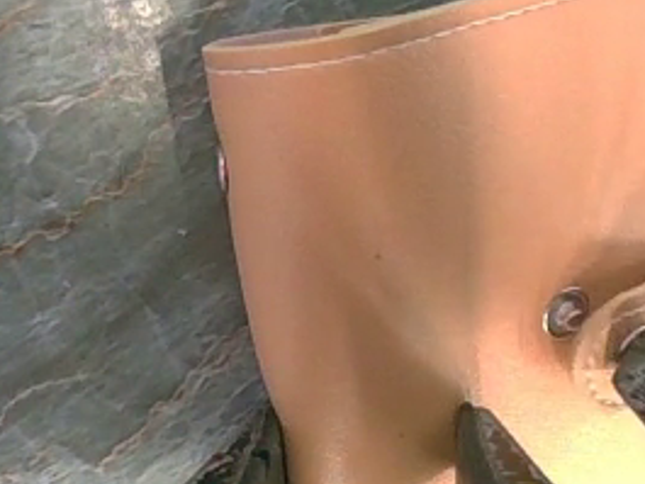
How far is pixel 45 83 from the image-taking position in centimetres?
12.5

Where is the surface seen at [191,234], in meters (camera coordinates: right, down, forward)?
(-0.019, -0.001, 0.138)

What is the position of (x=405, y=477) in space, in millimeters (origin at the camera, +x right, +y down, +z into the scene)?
(13, 36, 143)

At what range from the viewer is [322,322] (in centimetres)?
12.9

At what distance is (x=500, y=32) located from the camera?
126 mm

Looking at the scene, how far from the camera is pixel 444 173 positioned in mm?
129

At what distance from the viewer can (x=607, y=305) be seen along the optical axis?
0.147 m

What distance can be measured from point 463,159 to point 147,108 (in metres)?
0.043

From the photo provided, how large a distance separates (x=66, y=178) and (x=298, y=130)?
0.106ft

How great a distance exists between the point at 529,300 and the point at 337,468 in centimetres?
3.8

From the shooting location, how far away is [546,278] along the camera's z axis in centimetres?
14.2

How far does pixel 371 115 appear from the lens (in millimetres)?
122

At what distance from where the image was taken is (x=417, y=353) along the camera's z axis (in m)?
0.136

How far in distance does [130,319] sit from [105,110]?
1.17 inches

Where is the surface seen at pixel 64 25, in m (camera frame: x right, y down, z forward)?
(-0.032, -0.027, 0.124)

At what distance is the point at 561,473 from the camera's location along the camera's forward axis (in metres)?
0.157

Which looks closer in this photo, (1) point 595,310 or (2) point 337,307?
(2) point 337,307

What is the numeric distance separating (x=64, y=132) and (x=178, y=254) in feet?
0.076
